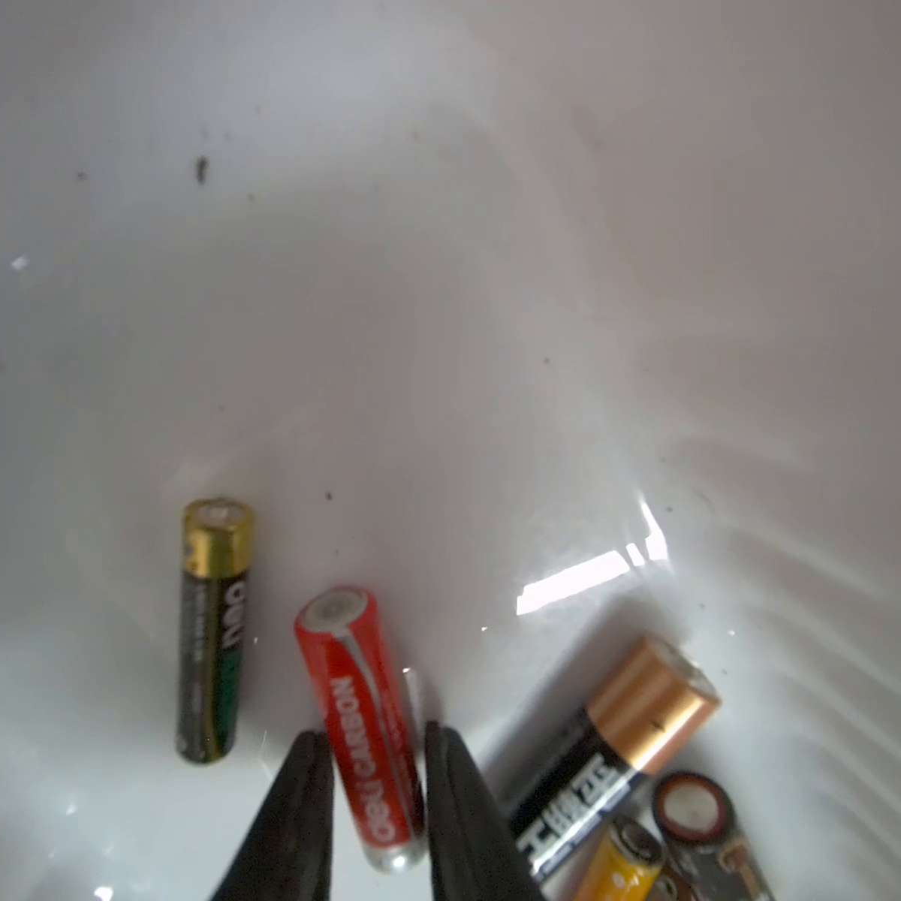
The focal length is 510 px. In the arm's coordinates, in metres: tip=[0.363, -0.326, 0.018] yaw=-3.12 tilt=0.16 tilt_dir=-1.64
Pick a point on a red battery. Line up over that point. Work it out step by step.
Red battery: pixel (355, 701)
Going straight down, the gripper lands at: (382, 755)
Offset right in the picture ≈ -0.005 m
Offset up in the picture ≈ 0.017 m
Picture right, in the arm's axes = (cos(yaw), sin(yaw)) = (cos(-3.12), sin(-3.12)) = (-1.000, -0.022)
Picture up, in the arm's axes = (-sin(yaw), cos(yaw)) = (0.022, -1.000)
Move = offset right * picture right + offset up * picture up = -0.005 * (-1.000, -0.022) + 0.017 * (0.022, -1.000) = (0.005, -0.017) m
Target = tip + move = (0.363, -0.326) + (0.005, -0.017) = (0.368, -0.343) m
Distance to move = sqrt(0.005^2 + (-0.017)^2) = 0.018 m
Lined up to begin with (within 0.02 m)? 0.018 < 0.02, so yes
